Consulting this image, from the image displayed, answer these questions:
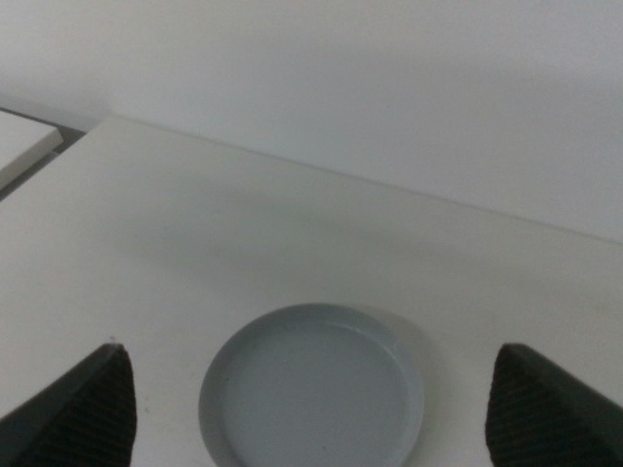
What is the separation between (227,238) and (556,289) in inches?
13.43

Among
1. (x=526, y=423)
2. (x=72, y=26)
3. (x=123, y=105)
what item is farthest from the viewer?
(x=123, y=105)

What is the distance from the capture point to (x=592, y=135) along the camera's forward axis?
54.0cm

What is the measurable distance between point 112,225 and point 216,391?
0.918 feet

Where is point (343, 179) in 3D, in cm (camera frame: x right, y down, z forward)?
(3.8, -6.5, 71.1)

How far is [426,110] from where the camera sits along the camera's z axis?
60.6 centimetres

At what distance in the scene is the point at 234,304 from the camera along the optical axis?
0.595 meters

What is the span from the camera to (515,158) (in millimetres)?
594

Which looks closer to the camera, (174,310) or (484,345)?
(484,345)

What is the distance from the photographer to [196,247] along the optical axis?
2.149 feet

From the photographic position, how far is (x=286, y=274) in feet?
2.020

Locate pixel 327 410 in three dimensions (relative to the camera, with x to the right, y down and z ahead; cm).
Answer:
(1.4, 15.0, 49.9)

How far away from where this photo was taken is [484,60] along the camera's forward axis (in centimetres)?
54.1

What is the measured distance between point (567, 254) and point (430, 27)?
10.27 inches

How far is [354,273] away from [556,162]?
22.0 centimetres

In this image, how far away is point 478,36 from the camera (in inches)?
20.85

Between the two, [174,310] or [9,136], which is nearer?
[174,310]

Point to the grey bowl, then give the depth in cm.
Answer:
(313,395), 51.1 cm
